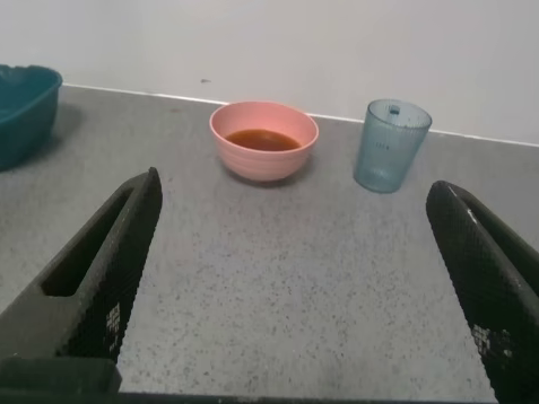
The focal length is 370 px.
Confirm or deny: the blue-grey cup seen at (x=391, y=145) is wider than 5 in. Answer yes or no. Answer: No
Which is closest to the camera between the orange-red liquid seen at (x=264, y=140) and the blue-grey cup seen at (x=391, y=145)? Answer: blue-grey cup
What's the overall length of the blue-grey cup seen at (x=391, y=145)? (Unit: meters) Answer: 0.130
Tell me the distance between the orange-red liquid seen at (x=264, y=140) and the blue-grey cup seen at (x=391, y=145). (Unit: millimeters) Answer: 186
